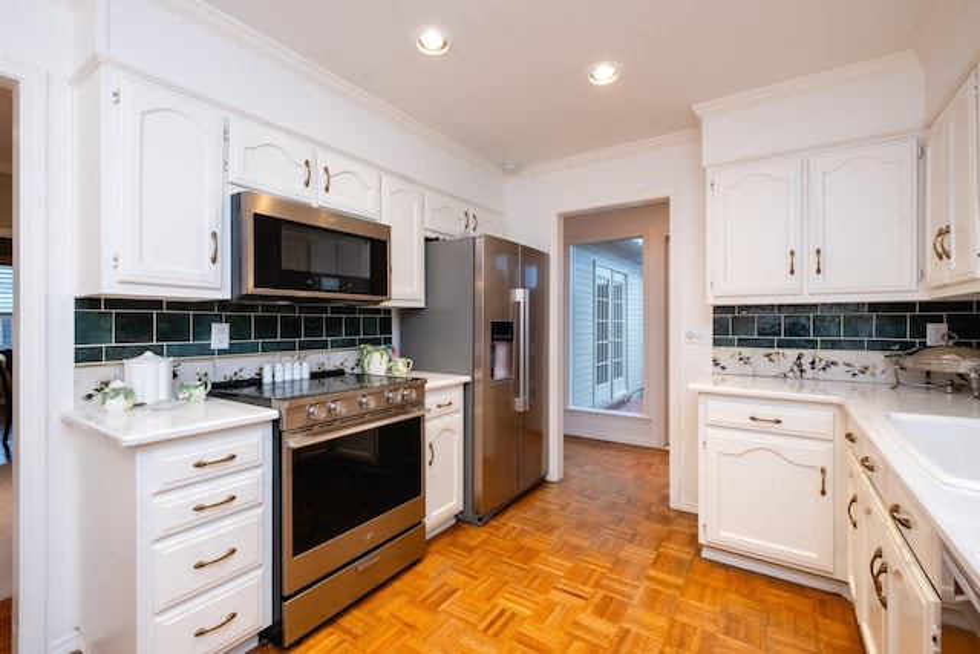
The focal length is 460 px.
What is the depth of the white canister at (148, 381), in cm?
181.1
